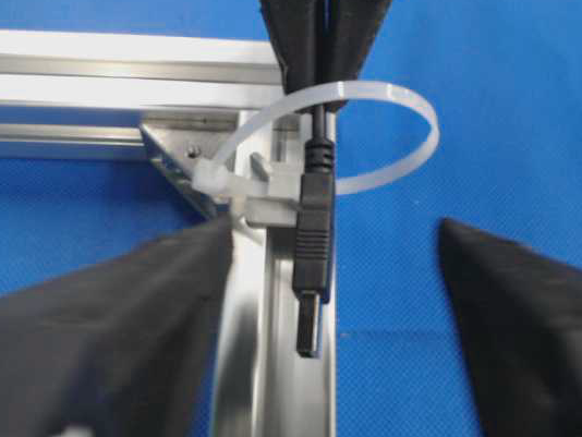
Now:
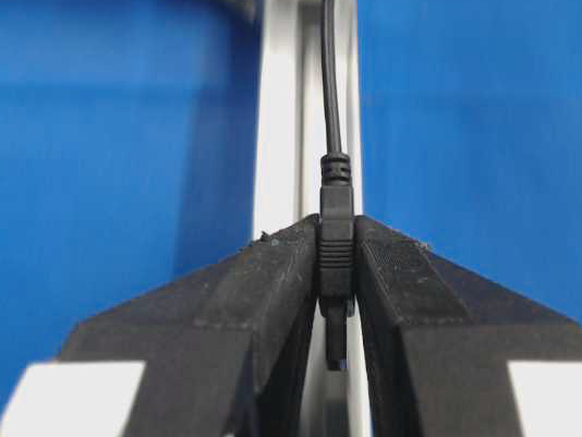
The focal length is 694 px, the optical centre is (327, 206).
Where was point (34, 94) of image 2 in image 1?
out of view
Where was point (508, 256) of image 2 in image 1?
out of view
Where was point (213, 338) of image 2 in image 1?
on the gripper
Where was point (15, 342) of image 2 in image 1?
out of view
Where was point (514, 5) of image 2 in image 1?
[523, 205]
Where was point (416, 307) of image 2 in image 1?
on the gripper
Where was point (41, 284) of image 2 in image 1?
out of view
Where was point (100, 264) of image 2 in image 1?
out of view
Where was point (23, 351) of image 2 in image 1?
out of view
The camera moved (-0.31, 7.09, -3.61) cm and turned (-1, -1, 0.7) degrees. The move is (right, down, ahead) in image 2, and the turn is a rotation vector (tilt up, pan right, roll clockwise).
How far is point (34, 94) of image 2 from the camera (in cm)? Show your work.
In image 1: out of view, so can't triangulate
Depth ≈ 22.9 cm
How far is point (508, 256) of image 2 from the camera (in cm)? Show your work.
In image 1: out of view, so can't triangulate
Depth ≈ 20.8 cm
